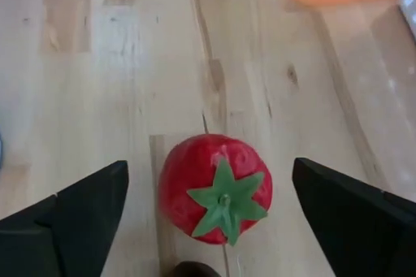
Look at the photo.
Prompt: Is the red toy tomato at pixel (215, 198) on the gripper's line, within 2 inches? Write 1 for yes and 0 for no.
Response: 1

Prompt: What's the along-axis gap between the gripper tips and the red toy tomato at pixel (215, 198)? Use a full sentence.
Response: Projected onto the approach axis, the distance from the fingertips to the red toy tomato at pixel (215, 198) comes to 18 millimetres.

